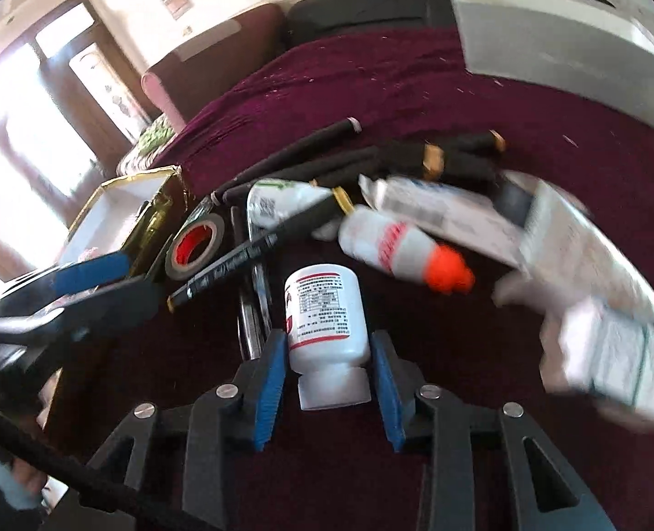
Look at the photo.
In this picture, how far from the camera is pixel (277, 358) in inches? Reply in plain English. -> About 4 inches from the camera.
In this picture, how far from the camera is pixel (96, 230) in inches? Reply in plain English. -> About 13 inches from the camera.
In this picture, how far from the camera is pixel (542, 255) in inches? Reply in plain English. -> About 3 inches from the camera.
